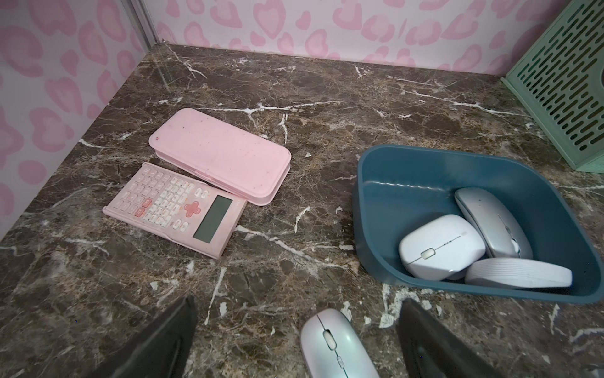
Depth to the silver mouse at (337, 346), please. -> 20.0 cm.
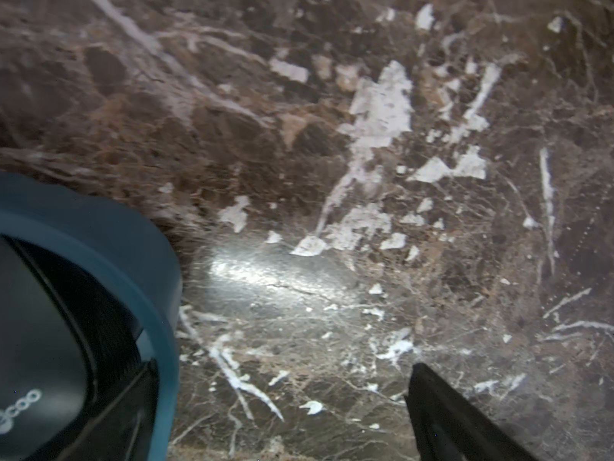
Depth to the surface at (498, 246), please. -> 17.8 cm.
